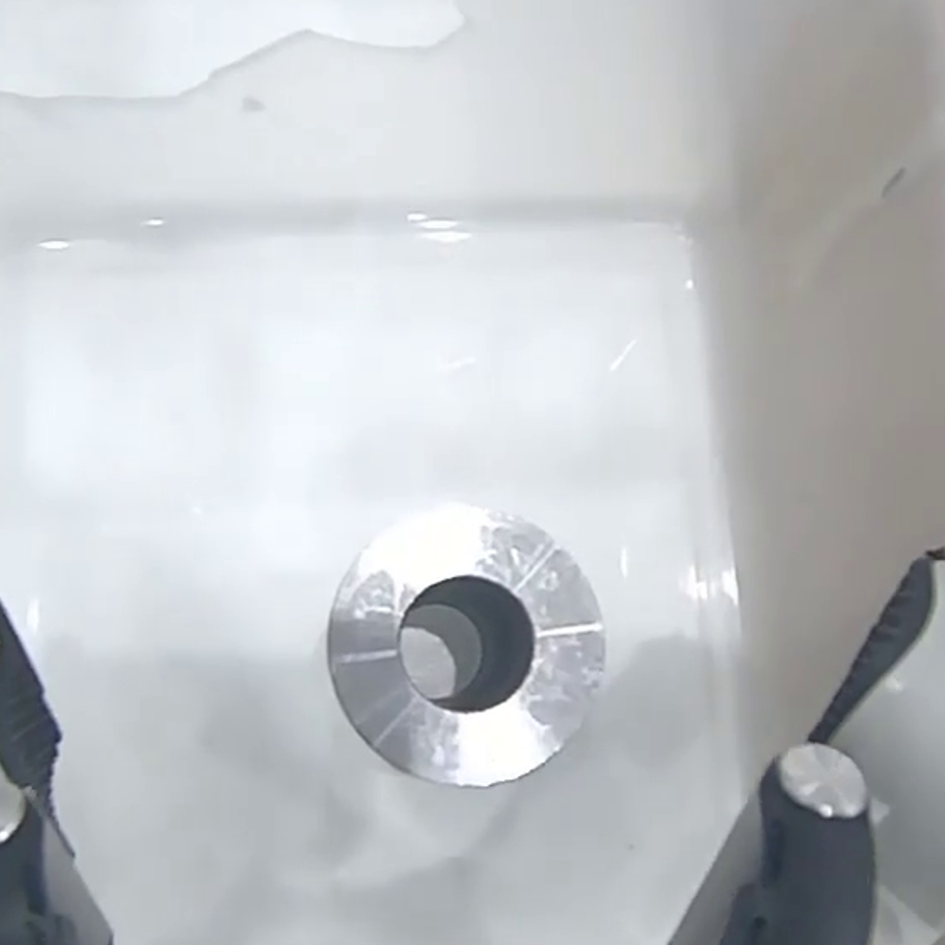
### How wide is the central bore seen at (468, 640) where the fingers would close on it, in cm? Tell me briefly.
Just about 1.9 cm.

### From the camera, how far is the central bore seen at (468, 640), in cm? Tell me briefly.
That's 11.5 cm.

